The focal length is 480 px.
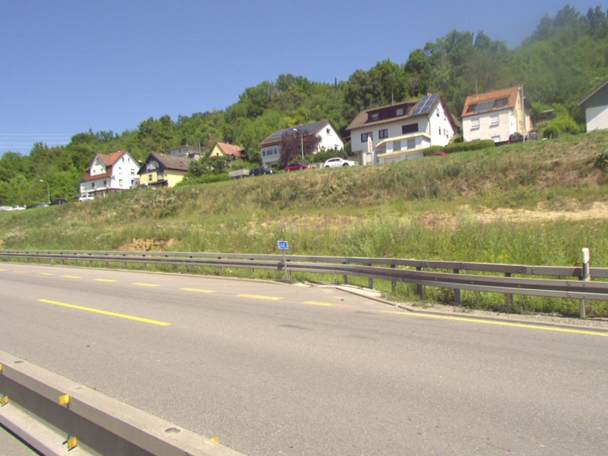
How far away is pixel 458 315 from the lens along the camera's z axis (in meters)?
8.96

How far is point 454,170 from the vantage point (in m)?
41.8

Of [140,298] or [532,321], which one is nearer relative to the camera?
[532,321]

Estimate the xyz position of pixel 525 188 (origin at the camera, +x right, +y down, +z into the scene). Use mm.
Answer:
(16853, -2938, 36532)

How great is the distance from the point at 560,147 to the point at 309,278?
3144 centimetres

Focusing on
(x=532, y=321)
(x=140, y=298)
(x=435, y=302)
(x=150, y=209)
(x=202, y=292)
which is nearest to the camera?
(x=532, y=321)

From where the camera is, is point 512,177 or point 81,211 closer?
point 512,177

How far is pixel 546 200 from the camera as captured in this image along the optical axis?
3401 centimetres

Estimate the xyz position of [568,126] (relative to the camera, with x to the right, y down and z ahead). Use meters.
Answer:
(36.49, -13.60, 66.25)

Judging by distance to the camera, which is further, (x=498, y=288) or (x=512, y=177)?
(x=512, y=177)

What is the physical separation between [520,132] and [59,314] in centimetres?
6422

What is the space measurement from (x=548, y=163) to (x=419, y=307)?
33.2m

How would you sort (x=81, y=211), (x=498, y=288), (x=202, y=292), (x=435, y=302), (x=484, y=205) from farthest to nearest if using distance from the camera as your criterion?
(x=81, y=211) → (x=484, y=205) → (x=202, y=292) → (x=435, y=302) → (x=498, y=288)

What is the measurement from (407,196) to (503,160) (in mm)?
8504

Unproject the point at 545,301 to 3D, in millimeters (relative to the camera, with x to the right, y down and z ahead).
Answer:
(4621, 1365, 9150)

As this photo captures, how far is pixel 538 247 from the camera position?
1513 cm

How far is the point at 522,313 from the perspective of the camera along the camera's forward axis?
8.91 meters

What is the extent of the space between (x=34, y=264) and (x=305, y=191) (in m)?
26.2

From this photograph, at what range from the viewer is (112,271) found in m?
24.7

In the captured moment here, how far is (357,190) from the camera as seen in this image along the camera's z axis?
4664 centimetres

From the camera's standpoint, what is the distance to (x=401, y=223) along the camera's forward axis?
69.2 ft

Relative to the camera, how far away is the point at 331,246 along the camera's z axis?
70.5ft

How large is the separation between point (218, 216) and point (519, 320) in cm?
4819
